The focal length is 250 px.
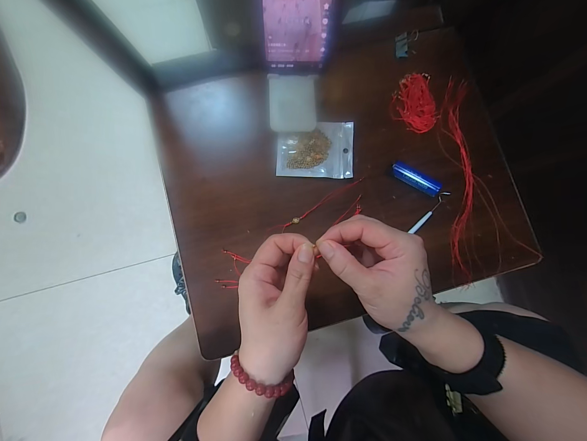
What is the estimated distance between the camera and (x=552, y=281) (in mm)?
555

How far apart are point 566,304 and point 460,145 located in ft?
1.525

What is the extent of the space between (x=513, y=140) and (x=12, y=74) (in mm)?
819

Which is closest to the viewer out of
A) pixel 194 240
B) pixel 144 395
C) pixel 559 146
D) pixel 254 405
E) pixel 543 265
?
pixel 254 405

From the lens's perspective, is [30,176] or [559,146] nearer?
[559,146]

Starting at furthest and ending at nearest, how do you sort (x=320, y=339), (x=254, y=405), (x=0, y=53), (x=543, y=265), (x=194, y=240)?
1. (x=320, y=339)
2. (x=543, y=265)
3. (x=194, y=240)
4. (x=254, y=405)
5. (x=0, y=53)

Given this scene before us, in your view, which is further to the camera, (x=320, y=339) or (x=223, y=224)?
(x=320, y=339)

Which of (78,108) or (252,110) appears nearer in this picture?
(252,110)

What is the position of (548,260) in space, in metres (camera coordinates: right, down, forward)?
(0.558, 0.088, 0.558)

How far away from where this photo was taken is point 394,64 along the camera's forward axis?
39.4 cm

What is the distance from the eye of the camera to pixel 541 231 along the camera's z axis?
57.2cm

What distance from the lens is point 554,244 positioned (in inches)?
21.50

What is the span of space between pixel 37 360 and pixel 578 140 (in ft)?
4.498

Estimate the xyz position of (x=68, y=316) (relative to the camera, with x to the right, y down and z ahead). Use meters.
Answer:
(-0.633, 0.270, 0.716)

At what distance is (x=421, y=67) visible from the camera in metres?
0.385

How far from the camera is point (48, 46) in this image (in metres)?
0.683

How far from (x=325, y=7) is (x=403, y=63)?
178 millimetres

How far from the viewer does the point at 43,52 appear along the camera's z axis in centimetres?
68.4

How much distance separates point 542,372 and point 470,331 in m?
0.061

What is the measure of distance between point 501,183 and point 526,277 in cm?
41.4

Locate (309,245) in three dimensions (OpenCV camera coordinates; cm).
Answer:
(1.4, 2.3, 23.0)

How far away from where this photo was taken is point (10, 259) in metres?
0.711

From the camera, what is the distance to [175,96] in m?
0.367
